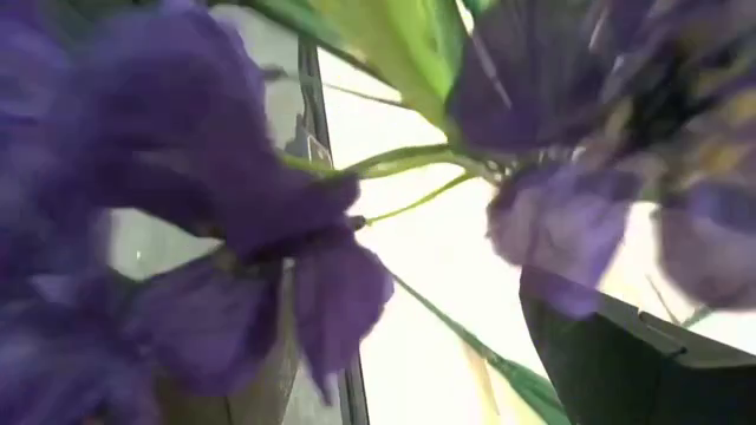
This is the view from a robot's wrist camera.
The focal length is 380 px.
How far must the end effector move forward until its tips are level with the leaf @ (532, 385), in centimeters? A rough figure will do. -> ~10 cm
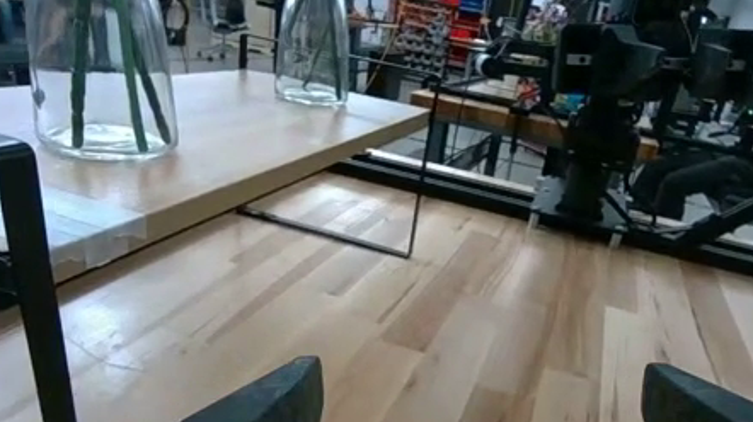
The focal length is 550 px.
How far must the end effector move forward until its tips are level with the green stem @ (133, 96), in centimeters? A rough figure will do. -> ~16 cm
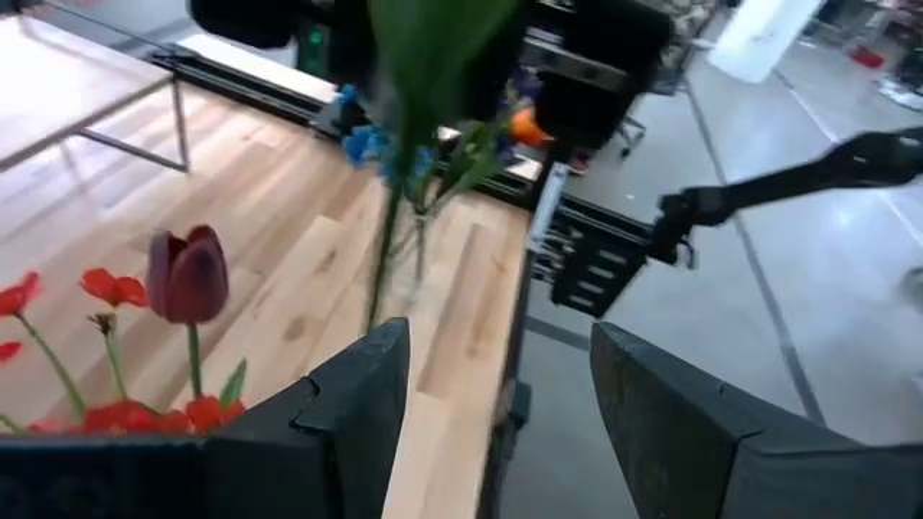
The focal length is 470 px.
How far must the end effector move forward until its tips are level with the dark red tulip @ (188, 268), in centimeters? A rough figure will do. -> ~10 cm
